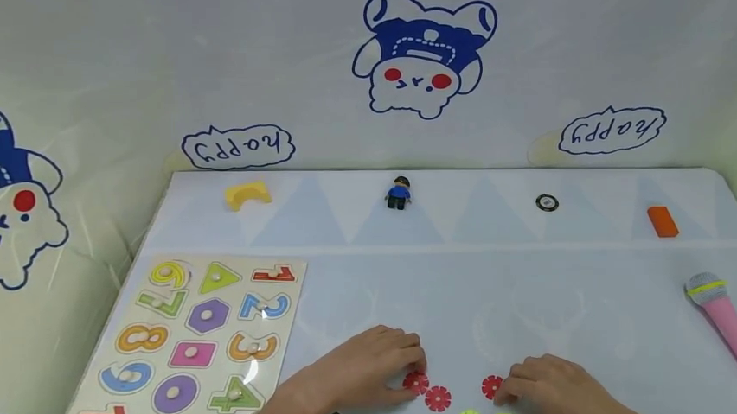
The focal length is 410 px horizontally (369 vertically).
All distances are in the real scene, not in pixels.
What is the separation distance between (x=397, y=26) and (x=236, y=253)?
42.6 cm

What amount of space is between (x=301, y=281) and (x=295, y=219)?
12.5 centimetres

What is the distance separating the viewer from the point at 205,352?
552 mm

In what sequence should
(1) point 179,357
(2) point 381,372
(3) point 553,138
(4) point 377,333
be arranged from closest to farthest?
1. (2) point 381,372
2. (4) point 377,333
3. (1) point 179,357
4. (3) point 553,138

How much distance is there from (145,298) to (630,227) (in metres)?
0.734

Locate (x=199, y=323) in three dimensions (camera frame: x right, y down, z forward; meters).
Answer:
(-0.218, 0.172, 0.577)

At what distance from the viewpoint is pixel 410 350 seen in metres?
0.460

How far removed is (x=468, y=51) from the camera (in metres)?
0.568

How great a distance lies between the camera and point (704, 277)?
49.4cm

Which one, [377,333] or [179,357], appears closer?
[377,333]

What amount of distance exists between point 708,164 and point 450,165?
48.7 cm

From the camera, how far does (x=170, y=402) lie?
20.21 inches

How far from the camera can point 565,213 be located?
2.092ft

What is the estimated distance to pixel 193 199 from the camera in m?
0.719

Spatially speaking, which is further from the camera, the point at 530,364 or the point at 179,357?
the point at 179,357

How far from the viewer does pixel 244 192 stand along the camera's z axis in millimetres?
689

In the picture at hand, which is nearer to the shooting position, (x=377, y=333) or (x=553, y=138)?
(x=377, y=333)

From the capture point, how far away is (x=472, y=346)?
0.519m

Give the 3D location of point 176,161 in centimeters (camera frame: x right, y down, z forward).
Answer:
(-31.2, -8.3, 75.2)

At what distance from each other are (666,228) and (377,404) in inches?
21.26

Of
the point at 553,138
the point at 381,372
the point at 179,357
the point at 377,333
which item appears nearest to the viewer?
the point at 381,372

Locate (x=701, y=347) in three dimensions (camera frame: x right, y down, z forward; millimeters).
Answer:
(451, 213, 473)

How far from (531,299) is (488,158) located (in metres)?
0.294
